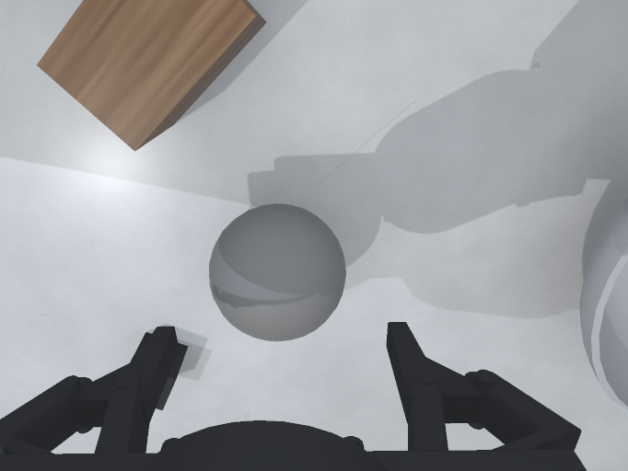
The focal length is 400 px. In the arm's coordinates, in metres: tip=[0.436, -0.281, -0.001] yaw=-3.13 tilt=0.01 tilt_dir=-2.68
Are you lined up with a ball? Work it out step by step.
Ball: at (277, 272)
Going straight down, the gripper lands at: (282, 315)
Gap right in the picture ≈ -0.001 m
Gap up in the picture ≈ 0.016 m
Picture right, in the arm's axes = (cos(yaw), sin(yaw)) = (cos(-3.13), sin(-3.13)) = (-1.000, -0.012)
Picture up, in the arm's axes = (-sin(yaw), cos(yaw)) = (0.012, -1.000)
Move = gap right * picture right + gap up * picture up = -0.001 * (-1.000, -0.012) + 0.016 * (0.012, -1.000) = (0.001, -0.016) m
Target = tip + move = (0.436, -0.281) + (0.001, -0.016) = (0.437, -0.297) m
Distance to move = sqrt(0.001^2 + (-0.016)^2) = 0.016 m
Lined up (within 0.02 m)? 0.016 < 0.02, so yes
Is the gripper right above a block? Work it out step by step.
Block: at (149, 49)
Going straight down, the gripper lands at: (282, 315)
Gap right in the picture ≈ -0.035 m
Gap up in the picture ≈ 0.088 m
Picture right, in the arm's axes = (cos(yaw), sin(yaw)) = (cos(-3.13), sin(-3.13)) = (-1.000, -0.012)
Picture up, in the arm's axes = (-sin(yaw), cos(yaw)) = (0.012, -1.000)
Move = gap right * picture right + gap up * picture up = -0.035 * (-1.000, -0.012) + 0.088 * (0.012, -1.000) = (0.036, -0.088) m
Target = tip + move = (0.436, -0.281) + (0.036, -0.088) = (0.472, -0.369) m
Distance to move = sqrt(0.036^2 + (-0.088)^2) = 0.095 m
Lined up (within 0.02 m)? 0.095 >= 0.02, so no
